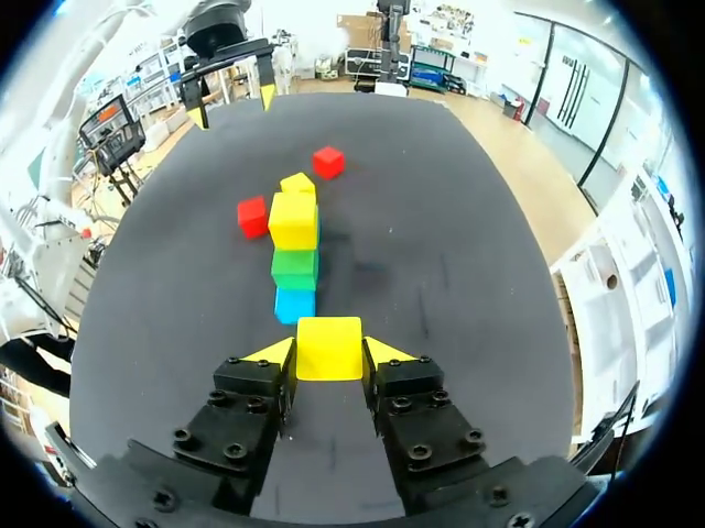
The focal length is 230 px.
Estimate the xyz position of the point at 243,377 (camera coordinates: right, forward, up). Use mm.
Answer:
(-31, 65, -40)

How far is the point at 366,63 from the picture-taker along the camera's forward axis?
8.013ft

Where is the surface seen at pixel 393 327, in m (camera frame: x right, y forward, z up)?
(0.049, 0.194, -0.062)

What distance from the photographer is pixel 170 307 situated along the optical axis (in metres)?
0.203

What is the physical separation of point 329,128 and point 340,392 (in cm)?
41.6

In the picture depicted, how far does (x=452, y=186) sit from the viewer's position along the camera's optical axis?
0.969ft

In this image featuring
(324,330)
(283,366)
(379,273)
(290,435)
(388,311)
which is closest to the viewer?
(283,366)

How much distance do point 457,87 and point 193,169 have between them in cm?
440.1

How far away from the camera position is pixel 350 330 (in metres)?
0.105

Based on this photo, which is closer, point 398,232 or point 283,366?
point 283,366

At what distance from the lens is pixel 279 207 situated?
150 millimetres

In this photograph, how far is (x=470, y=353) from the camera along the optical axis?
17.5 centimetres

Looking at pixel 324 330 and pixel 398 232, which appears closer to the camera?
pixel 324 330

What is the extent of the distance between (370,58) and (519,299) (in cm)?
359.9

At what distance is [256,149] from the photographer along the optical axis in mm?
356

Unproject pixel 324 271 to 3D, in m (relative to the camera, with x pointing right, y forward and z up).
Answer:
(-0.013, 0.226, -0.014)

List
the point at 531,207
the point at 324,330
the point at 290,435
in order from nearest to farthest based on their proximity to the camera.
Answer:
the point at 324,330, the point at 290,435, the point at 531,207

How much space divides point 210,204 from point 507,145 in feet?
9.645

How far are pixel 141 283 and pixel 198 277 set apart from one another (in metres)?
0.099

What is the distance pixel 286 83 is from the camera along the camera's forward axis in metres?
2.301

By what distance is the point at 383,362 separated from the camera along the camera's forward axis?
3.19 inches

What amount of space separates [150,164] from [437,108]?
2.760 m

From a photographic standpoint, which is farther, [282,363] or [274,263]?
[274,263]
